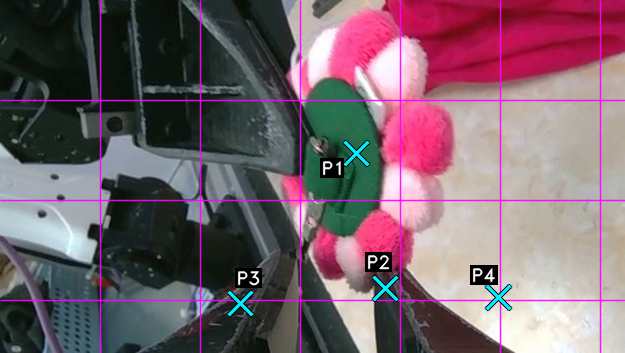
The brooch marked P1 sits 13 cm from the camera.
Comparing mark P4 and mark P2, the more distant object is mark P4.
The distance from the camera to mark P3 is 10 cm.
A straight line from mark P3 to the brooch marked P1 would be 5 cm long.
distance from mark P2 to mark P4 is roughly 22 cm
